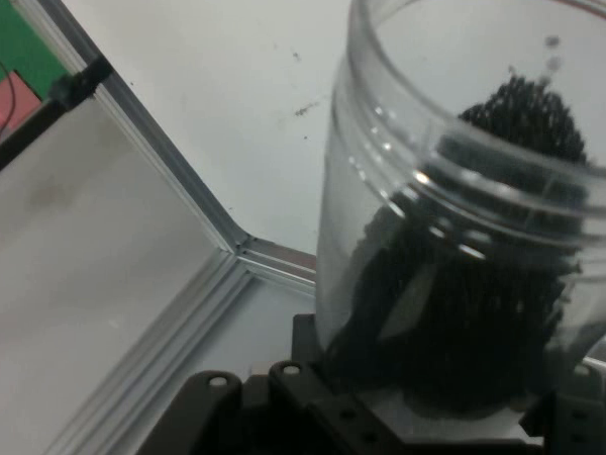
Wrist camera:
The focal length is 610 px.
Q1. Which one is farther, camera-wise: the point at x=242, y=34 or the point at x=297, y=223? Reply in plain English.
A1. The point at x=297, y=223 sits farther back.

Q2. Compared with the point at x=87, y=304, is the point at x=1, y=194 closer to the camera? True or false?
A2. false

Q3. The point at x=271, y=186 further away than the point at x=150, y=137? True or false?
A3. false

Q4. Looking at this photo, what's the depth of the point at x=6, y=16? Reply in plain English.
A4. Close to 215.5 cm.

